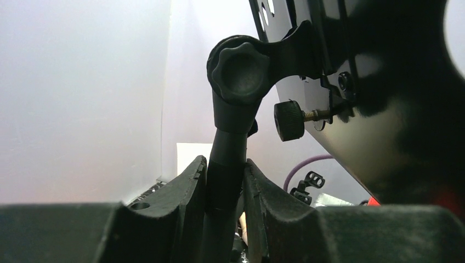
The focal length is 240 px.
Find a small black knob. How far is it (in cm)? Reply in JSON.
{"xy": [288, 112], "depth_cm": 14.7}
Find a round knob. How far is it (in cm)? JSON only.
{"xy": [239, 74], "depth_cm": 11.4}
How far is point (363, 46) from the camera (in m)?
0.097
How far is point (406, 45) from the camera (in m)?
0.079
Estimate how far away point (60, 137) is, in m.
0.542
